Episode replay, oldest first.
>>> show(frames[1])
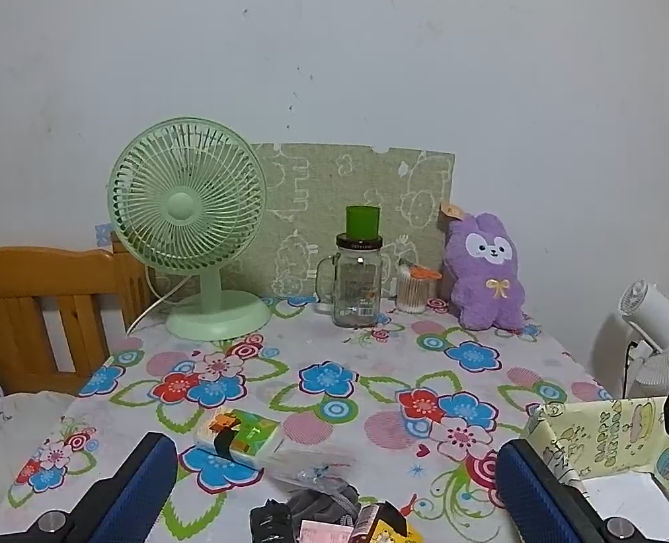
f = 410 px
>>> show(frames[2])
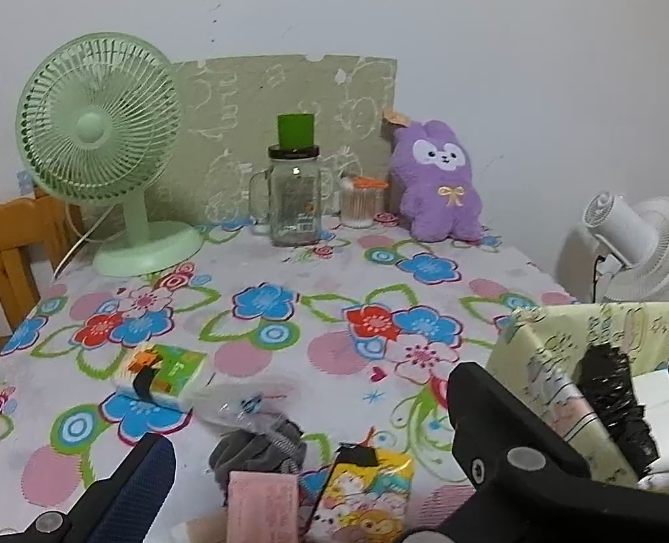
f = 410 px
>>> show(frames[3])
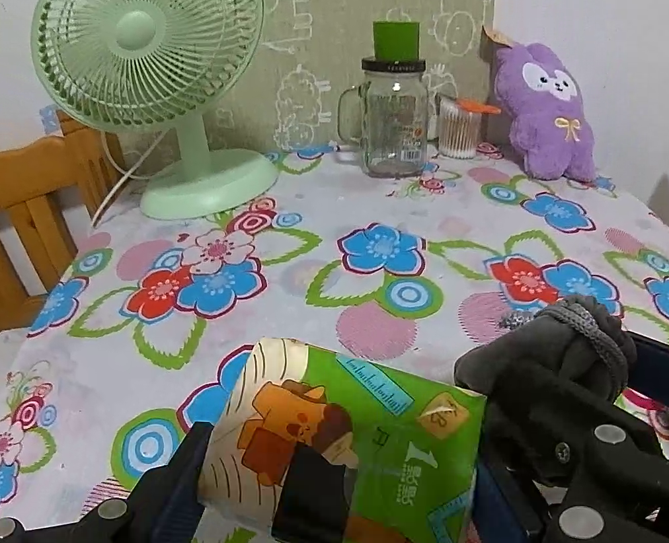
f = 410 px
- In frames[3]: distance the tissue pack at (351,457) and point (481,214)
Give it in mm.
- About 350 millimeters.
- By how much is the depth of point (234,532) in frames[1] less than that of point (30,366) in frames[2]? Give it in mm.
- 59 millimeters.
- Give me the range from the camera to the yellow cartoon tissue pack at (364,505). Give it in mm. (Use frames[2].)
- About 194 millimeters.
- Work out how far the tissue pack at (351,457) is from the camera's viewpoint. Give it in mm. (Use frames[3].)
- About 96 millimeters.
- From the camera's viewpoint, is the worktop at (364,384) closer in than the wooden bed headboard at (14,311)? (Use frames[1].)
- Yep.
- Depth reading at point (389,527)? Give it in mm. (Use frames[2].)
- About 181 millimeters.
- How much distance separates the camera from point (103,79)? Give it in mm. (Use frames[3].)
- About 286 millimeters.
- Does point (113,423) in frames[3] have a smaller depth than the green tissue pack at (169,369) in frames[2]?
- Yep.
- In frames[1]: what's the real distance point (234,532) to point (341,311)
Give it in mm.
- About 411 millimeters.
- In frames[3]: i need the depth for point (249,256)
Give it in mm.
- About 351 millimeters.
